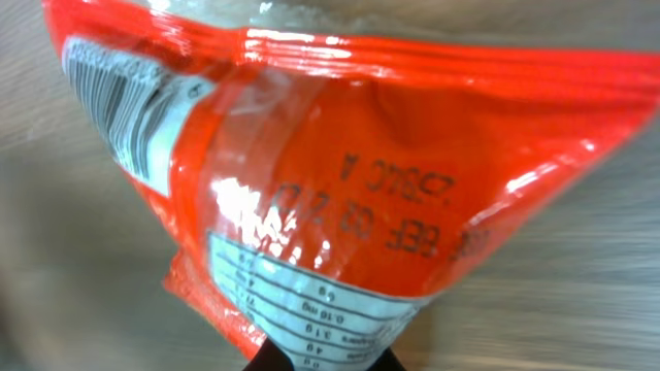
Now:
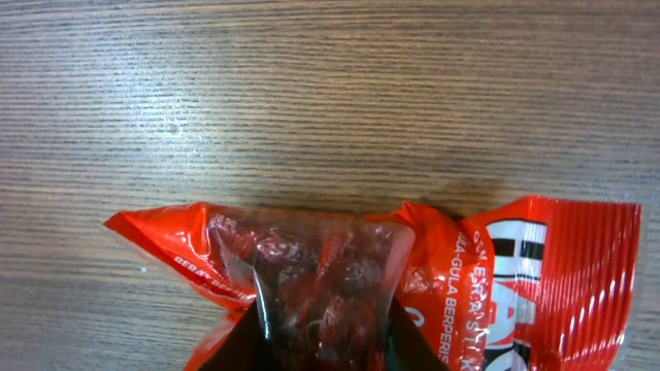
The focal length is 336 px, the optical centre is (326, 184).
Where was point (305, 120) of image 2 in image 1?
out of view
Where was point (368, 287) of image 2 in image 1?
moved
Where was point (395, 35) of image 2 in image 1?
out of view
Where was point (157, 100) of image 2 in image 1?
out of view
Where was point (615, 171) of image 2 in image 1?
out of view
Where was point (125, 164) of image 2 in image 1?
out of view
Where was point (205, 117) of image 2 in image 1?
out of view
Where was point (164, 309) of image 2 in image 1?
[59, 155]
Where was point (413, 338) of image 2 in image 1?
on the gripper
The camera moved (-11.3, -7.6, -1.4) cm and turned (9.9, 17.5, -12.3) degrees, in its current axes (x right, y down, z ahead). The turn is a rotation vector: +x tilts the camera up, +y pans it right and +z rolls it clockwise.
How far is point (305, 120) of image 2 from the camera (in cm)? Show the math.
In image 1: out of view, so can't triangulate
Estimated depth: about 12.6 cm
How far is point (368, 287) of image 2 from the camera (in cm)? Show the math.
In image 1: it moved, so can't triangulate
Estimated depth: about 8.1 cm
